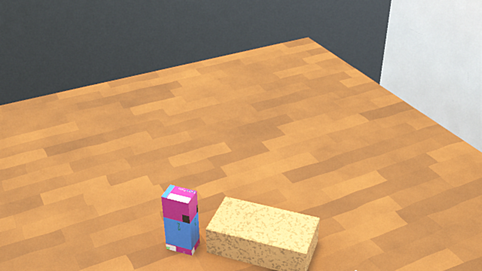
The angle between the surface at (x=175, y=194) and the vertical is 89 degrees.
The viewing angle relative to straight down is 57 degrees.
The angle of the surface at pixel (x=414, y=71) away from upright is 0 degrees.
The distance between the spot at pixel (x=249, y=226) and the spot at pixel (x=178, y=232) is 59 millimeters.
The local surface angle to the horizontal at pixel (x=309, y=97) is 0 degrees.
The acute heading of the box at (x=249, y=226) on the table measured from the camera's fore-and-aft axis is 70 degrees.
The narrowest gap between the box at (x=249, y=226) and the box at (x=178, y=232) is 10 millimeters.
